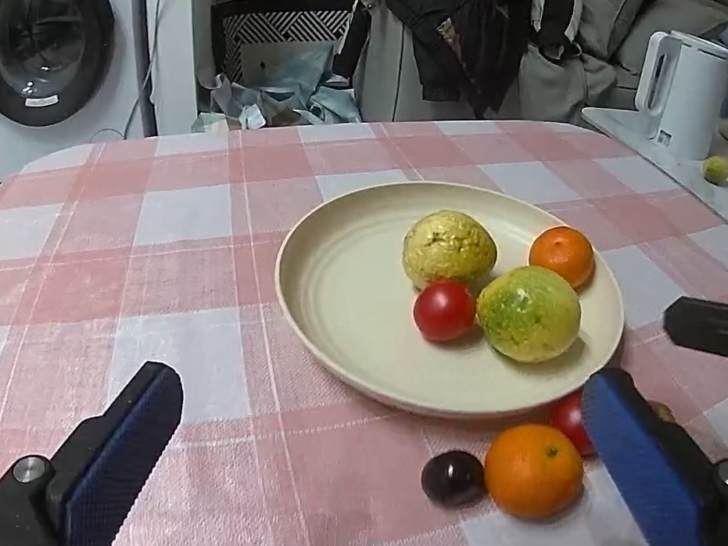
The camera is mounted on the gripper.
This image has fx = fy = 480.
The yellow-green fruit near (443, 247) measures 5 cm across.
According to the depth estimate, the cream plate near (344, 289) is 28 cm from the camera.
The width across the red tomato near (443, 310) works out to 3 cm.
